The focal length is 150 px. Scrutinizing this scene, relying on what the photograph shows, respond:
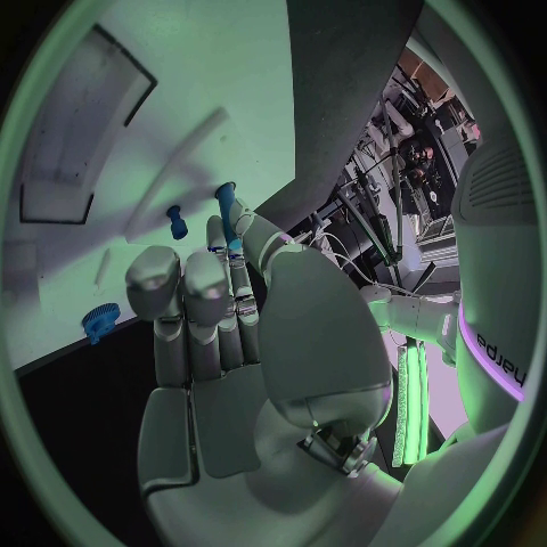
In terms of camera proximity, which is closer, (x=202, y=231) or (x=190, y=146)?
(x=190, y=146)

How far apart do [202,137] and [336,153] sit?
24.6 centimetres

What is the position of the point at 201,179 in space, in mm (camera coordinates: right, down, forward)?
(-55, -60, 107)

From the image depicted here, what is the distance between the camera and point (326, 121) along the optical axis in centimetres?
13.8

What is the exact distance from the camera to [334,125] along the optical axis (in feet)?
0.500

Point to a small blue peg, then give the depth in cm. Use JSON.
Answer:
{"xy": [227, 206], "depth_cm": 12.4}

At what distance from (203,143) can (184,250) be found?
133 millimetres

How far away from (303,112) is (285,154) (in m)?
0.049

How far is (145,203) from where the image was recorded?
0.279 ft

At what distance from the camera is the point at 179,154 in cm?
7.6

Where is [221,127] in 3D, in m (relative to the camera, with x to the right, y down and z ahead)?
(-0.032, -0.077, 0.081)

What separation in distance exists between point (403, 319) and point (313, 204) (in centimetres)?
40.2

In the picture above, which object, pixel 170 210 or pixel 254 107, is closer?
pixel 254 107

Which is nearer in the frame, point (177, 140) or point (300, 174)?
point (177, 140)

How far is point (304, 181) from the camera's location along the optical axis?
0.270 metres

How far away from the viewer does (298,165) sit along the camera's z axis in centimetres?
19.9

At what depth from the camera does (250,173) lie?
0.147 m

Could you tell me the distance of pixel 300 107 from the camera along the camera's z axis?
0.339 ft
